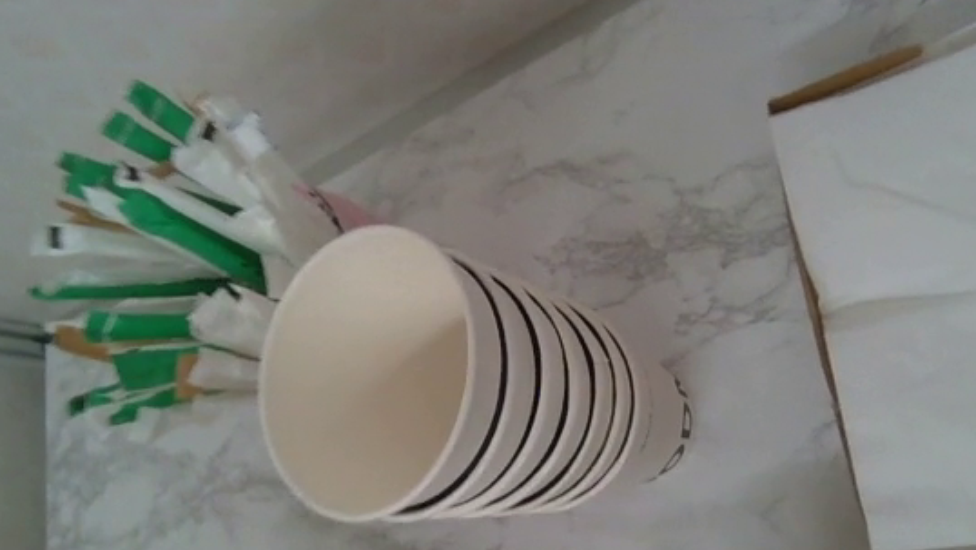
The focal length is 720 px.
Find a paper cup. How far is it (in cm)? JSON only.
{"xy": [383, 367], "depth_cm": 25.1}
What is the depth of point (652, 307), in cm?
39.3
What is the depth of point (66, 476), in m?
0.696
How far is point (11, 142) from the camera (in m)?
0.486
